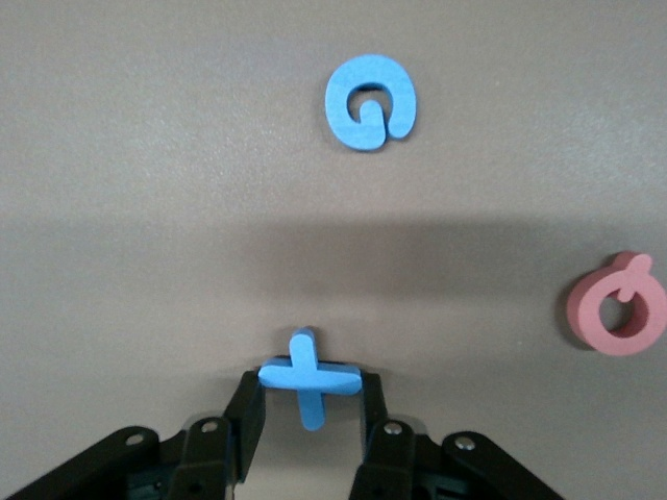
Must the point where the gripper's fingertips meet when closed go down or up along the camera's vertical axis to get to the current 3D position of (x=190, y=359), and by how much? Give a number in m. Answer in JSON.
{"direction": "up", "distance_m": 0.020}

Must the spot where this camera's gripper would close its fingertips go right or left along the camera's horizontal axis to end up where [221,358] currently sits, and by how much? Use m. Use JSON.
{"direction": "left", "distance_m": 0.036}

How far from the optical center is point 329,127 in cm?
14.8

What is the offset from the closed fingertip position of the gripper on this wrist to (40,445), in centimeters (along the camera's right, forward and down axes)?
(-11.3, 0.2, 1.7)

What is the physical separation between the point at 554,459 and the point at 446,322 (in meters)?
0.074

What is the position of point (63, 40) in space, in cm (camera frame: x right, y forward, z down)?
(-10.0, 14.6, -7.8)

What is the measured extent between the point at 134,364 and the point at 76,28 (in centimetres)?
12.8

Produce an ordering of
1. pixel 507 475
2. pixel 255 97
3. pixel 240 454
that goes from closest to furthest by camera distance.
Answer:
pixel 507 475 → pixel 240 454 → pixel 255 97

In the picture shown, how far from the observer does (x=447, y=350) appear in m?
0.158

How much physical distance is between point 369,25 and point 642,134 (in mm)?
107

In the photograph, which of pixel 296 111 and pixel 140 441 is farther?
pixel 296 111

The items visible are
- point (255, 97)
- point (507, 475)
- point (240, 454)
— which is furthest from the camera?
point (255, 97)

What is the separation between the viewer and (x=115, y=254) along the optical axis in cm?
15.6

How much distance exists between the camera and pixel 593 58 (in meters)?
0.143

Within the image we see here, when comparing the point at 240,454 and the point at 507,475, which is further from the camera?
the point at 240,454

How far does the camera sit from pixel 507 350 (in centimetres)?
15.7

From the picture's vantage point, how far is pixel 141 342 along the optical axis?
160 mm

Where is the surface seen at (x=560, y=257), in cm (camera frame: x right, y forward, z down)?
(8.5, 15.3, 0.1)

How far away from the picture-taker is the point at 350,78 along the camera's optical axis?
0.456ft

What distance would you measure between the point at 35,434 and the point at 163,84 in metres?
0.151

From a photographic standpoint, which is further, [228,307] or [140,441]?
[228,307]

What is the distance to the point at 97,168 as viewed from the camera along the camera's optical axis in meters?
0.152

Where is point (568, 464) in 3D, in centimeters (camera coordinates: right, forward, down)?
(9.4, 16.3, 8.5)

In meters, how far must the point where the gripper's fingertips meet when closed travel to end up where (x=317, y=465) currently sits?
0.025

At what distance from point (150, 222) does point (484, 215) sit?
12.7cm

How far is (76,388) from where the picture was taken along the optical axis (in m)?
0.163

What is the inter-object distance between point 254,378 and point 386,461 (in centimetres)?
7.0
